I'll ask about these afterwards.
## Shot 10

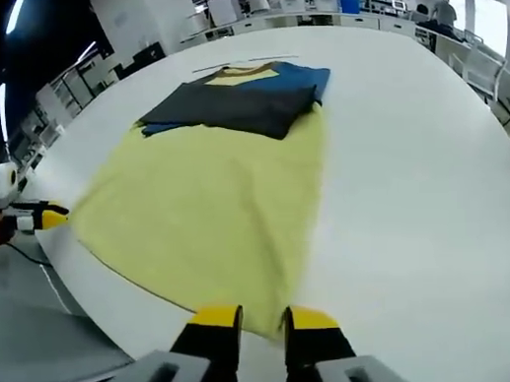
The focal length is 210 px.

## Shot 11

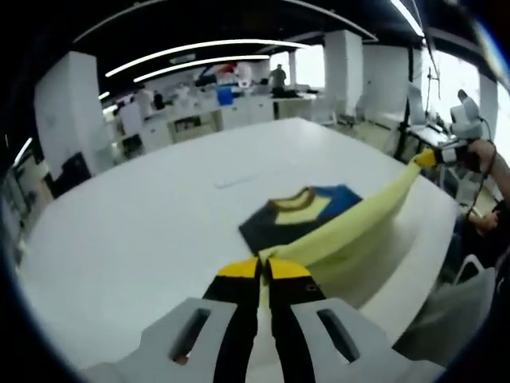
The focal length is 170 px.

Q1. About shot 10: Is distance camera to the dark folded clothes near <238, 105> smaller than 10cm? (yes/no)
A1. no

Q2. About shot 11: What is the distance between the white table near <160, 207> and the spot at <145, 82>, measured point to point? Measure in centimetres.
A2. 696.6cm

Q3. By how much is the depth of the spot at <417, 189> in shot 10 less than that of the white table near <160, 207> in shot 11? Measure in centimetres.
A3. 30.9cm

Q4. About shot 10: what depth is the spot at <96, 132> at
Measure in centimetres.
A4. 48.7cm

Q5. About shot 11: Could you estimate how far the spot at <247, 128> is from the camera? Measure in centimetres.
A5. 105.0cm

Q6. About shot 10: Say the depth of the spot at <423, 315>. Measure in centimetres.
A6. 8.1cm

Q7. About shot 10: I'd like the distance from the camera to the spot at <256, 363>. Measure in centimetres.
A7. 9.3cm

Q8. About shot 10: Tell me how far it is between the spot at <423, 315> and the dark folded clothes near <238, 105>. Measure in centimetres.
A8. 30.6cm

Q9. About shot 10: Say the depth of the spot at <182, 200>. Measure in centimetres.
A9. 19.2cm

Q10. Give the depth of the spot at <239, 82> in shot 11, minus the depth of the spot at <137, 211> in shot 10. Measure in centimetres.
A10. 468.0cm

